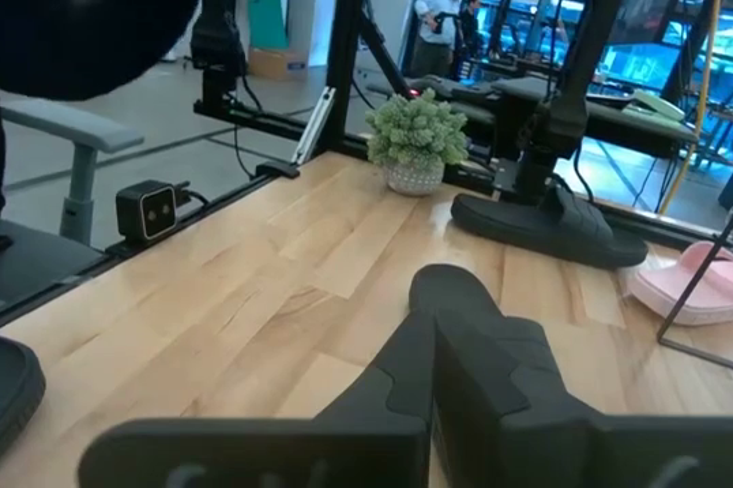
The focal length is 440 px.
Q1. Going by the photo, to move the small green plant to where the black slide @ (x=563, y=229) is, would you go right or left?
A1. right

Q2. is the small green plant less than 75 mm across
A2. no

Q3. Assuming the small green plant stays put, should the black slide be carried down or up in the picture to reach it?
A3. up

